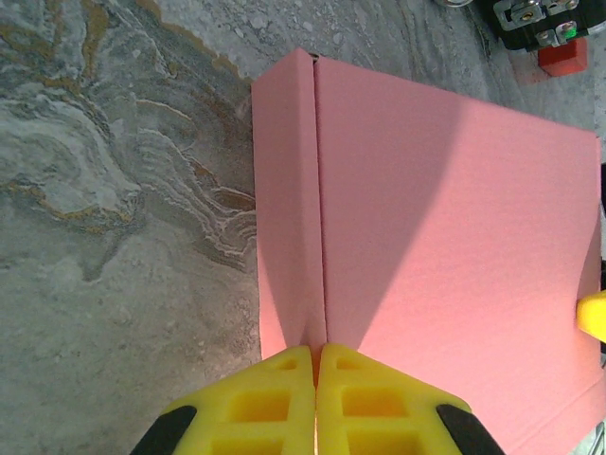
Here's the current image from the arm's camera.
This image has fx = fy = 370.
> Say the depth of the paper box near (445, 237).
12 centimetres
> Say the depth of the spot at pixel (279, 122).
9 centimetres
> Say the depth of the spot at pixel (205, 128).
10 centimetres
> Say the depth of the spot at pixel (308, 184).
9 centimetres
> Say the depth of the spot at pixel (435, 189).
11 centimetres
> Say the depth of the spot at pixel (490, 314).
14 centimetres
